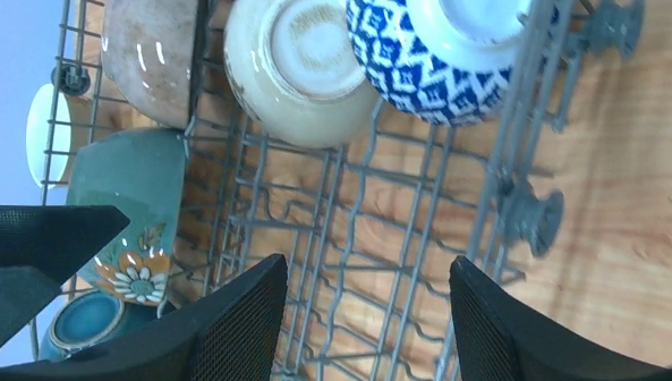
Estimate the camera's range to the cream bowl at x=302, y=51. 264 millimetres
Estimate the camera's range to the blue bowl at x=426, y=28. 213 millimetres
How far away from the viewer does the spot at pixel x=325, y=178 sit? 378 millimetres
does the camera sit more than 200 millimetres from the spot at pixel x=309, y=103
True or false? true
Range to the spot at pixel x=22, y=118? 689 millimetres
